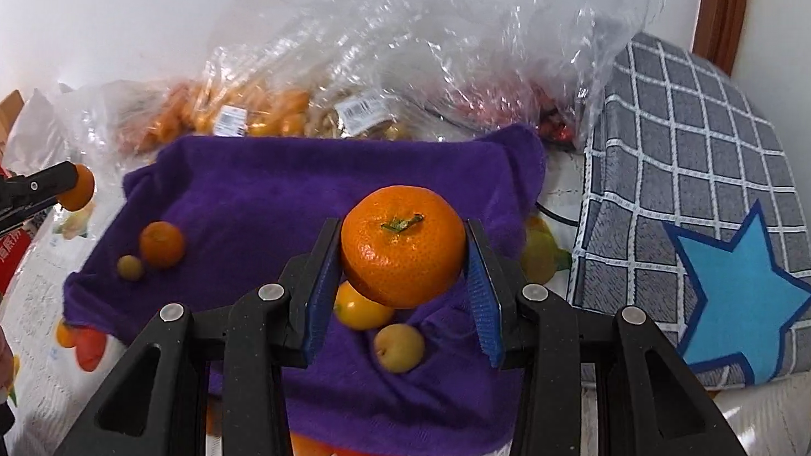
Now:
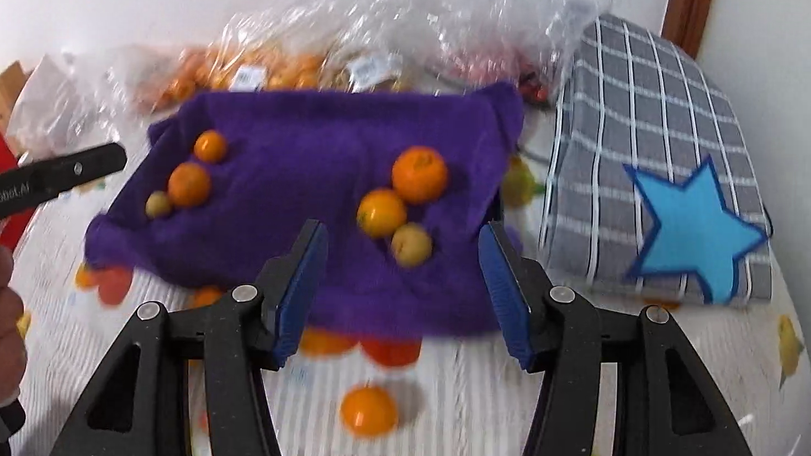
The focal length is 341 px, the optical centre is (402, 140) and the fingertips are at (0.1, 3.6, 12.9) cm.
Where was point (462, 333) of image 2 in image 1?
[454, 452]
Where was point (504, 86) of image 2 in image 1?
[521, 130]
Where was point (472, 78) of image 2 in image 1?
[482, 118]
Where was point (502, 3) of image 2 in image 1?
[516, 25]
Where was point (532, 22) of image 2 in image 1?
[554, 48]
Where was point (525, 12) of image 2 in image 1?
[545, 36]
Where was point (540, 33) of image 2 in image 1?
[564, 63]
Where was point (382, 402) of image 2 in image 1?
out of view
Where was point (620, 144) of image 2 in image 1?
[660, 199]
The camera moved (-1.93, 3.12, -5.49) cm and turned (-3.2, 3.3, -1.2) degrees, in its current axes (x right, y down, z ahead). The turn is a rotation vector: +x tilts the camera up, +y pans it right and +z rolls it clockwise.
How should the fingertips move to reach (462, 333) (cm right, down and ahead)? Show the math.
Same point in image 1: (454, 452)
Lens distortion: too large to triangulate
Estimated depth: about 17.5 cm
Right of the camera: about 3.5 cm
Down from the camera: about 11.3 cm
From the fingertips = (right, down, depth) - fingertips = (3.5, 11.3, 17.5) - (0.1, 3.6, 12.9) = (3.4, 7.7, 4.6) cm
Would the fingertips close on that exact spot? no
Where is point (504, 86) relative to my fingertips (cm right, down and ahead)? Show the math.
Same point in image 1: (521, 130)
Lens distortion: too large to triangulate
Estimated depth: about 31.0 cm
Right of the camera: about 9.6 cm
Down from the camera: about -5.1 cm
From the fingertips = (right, down, depth) - fingertips = (9.6, -5.1, 31.0) - (0.1, 3.6, 12.9) = (9.5, -8.7, 18.1) cm
Would the fingertips close on that exact spot? no
